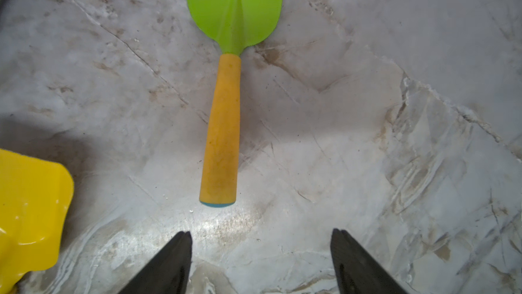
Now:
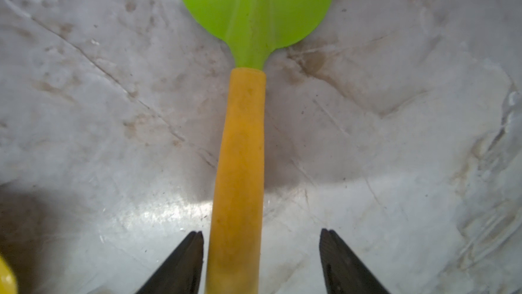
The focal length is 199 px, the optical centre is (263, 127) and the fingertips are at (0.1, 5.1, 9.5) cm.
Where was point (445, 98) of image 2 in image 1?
[360, 81]
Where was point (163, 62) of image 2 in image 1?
[177, 53]
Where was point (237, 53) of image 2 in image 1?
[223, 47]
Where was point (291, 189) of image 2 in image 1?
[261, 142]
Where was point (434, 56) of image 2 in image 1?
[349, 54]
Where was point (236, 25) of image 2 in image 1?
[222, 30]
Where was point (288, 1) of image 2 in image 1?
[253, 17]
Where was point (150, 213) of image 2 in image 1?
[161, 157]
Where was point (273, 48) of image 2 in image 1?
[246, 45]
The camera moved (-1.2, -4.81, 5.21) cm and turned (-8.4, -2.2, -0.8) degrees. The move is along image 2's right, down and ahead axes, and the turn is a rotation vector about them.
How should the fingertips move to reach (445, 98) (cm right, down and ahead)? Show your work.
Same point in image 1: (360, 81)
Lens distortion: small
Corrected for the turn = (360, 81) rotated by (8.4, 2.2, 0.8) degrees = (375, 49)
Shift in x = 375 - 445 = -70 px
Pixels from centre = 375 - 263 = 112 px
Depth = (focal length · move right - pixels from centre · move ahead) / shift = (199 · (-1.2) - 112 · 5.21) / (-70) = (-238.8 - 583.52) / (-70) = -822.32 / (-70) = 11.7 cm
Right of the camera ≈ 10.8 cm
Down from the camera ≈ -1.6 cm
From the fingertips = (right, down, depth) - fingertips = (10.8, -1.6, 11.7) - (0.1, 5.1, 9.5) = (10.7, -6.7, 2.2) cm
Between the fingers? no
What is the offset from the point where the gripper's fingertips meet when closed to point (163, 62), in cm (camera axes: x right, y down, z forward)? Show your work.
Same point in image 1: (177, 53)
Lens distortion: small, but non-square pixels can throw off triangulation
Depth ≈ 9.7 cm
Right of the camera ≈ -4.8 cm
Down from the camera ≈ -2.9 cm
From the fingertips = (right, down, depth) - fingertips = (-4.8, -2.9, 9.7) - (0.1, 5.1, 9.5) = (-4.9, -8.0, 0.2) cm
Between the fingers? no
